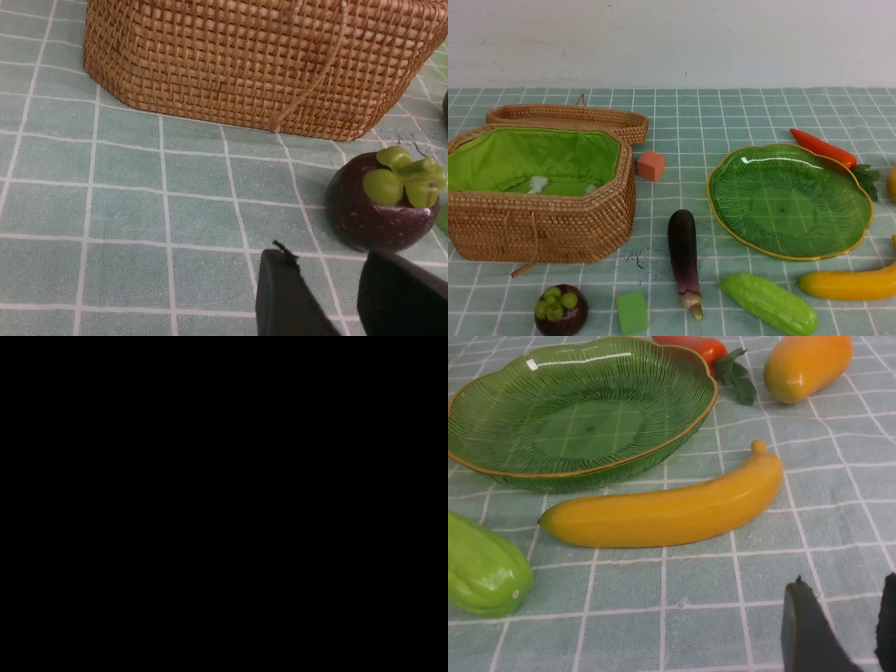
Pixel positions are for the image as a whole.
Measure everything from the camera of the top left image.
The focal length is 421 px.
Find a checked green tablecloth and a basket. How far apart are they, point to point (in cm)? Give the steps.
Checked green tablecloth: at (48, 210), depth ~ 24.6 cm
Basket: at (235, 70), depth ~ 29.5 cm
Offset across the image ~ 15.0 cm
Depth offset = 29.5 - 24.6 = 4.9 cm
Total distance = sqrt(offset across the image**2 + depth offset**2) = sqrt(15.0**2 + 4.9**2) = 15.8 cm
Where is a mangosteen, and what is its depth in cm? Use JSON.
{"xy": [376, 219], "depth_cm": 24.8}
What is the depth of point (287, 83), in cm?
30.2
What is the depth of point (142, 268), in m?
0.23
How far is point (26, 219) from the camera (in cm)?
23.8
